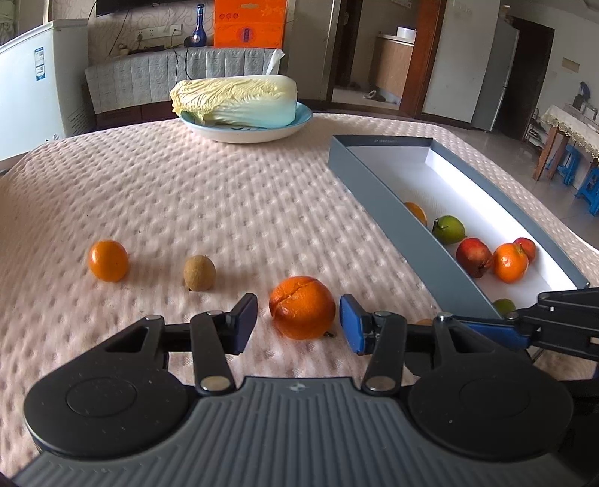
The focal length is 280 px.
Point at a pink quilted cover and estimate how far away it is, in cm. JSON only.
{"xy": [224, 195], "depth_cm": 27.1}
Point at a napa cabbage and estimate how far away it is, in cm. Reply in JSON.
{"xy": [235, 98], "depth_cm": 35.5}
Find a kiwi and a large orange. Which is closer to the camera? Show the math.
Kiwi: at (199, 272), depth ≈ 17.3 cm
Large orange: at (303, 308), depth ≈ 13.9 cm
Comparison: 13.9 < 17.3
Answer: large orange
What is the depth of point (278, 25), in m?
1.266
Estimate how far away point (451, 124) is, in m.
2.558
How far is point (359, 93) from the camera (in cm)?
287.6
